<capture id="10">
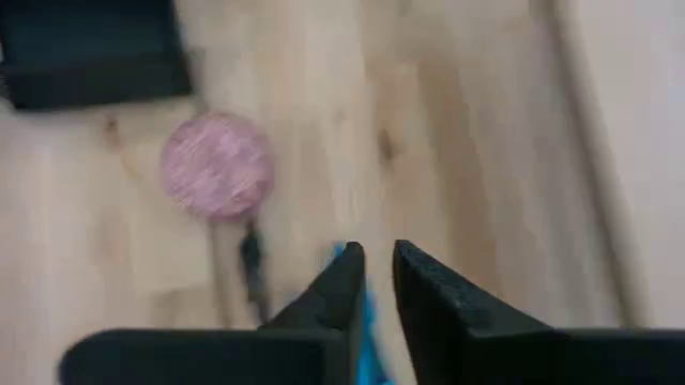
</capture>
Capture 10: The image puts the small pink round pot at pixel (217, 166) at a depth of 20.1 cm.
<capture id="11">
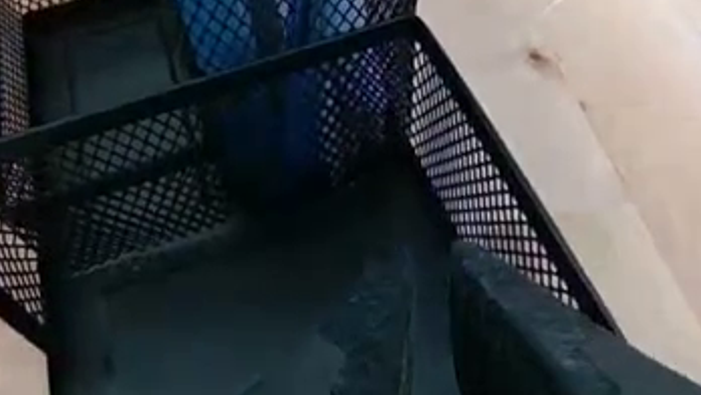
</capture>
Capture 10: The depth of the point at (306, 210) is 25.2 cm.
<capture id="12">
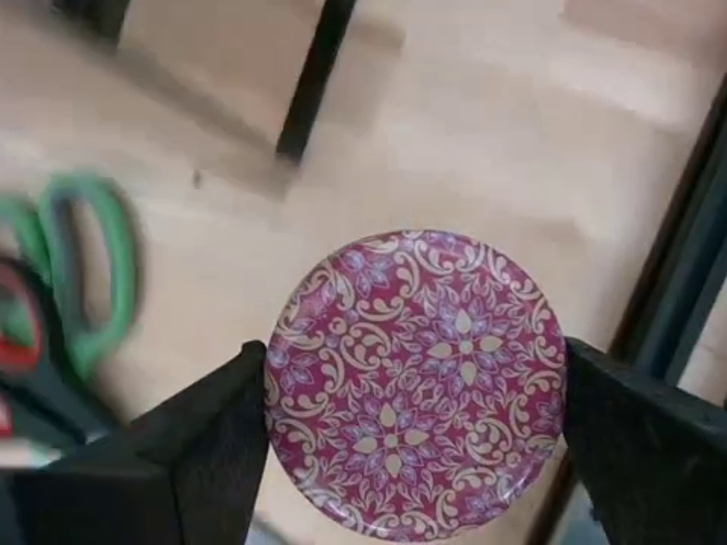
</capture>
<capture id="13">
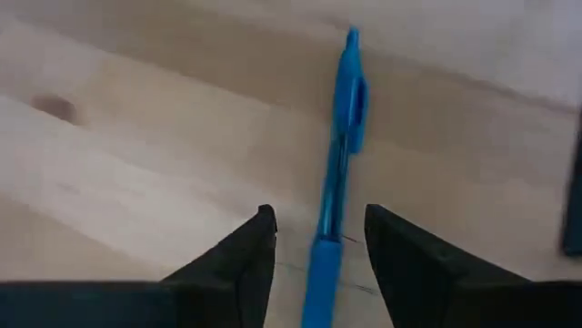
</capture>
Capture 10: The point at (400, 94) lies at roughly 28.8 cm from the camera.
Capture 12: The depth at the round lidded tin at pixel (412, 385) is 9.2 cm.
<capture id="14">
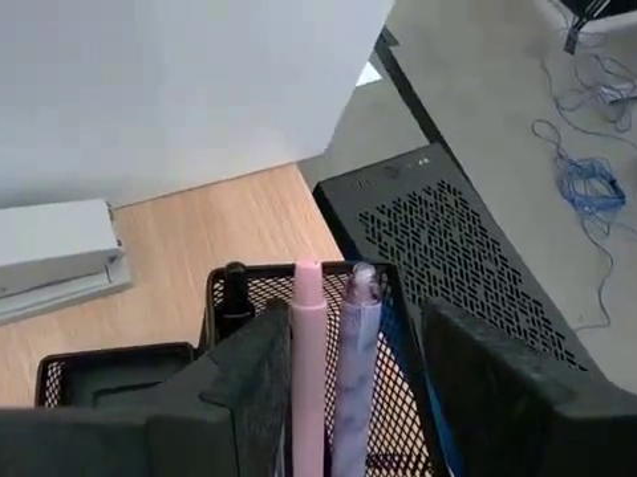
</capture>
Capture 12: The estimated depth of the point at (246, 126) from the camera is 19.8 cm.
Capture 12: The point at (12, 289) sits 19.1 cm from the camera.
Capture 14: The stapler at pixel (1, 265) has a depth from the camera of 14.6 cm.
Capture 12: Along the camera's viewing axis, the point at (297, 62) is 19.4 cm out.
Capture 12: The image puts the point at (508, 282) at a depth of 9.1 cm.
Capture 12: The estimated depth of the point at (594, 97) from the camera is 19.2 cm.
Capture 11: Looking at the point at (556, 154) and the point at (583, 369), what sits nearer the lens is the point at (583, 369).
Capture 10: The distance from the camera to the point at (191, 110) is 24.2 cm.
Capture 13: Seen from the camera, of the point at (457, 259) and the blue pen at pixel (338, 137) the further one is the blue pen at pixel (338, 137).
